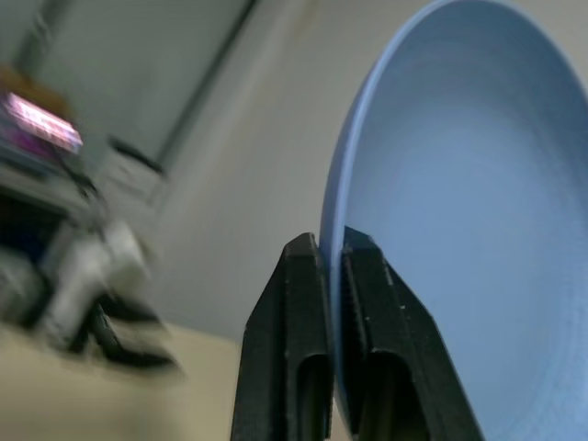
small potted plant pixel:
No small potted plant in this image
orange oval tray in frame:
0
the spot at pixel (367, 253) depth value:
7.5 cm
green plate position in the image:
Not found
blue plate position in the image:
(458, 230)
